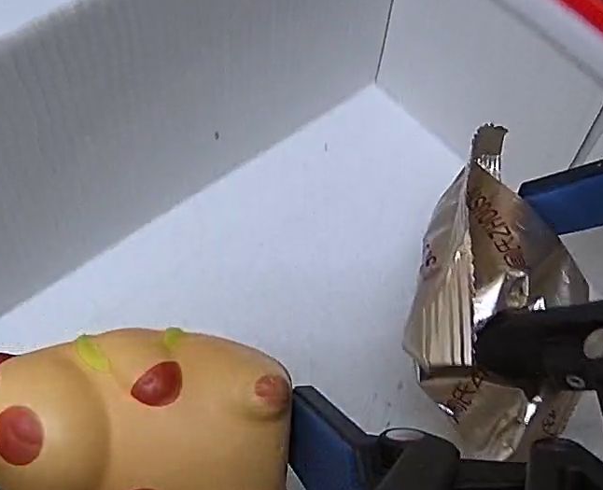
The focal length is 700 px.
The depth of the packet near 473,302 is 18 cm.
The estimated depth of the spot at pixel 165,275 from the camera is 25 cm.
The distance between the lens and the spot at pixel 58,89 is 18 cm.
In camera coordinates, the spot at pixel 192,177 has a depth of 26 cm.
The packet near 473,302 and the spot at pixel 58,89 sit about 13 cm from each other.
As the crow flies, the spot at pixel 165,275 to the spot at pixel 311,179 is 7 cm.
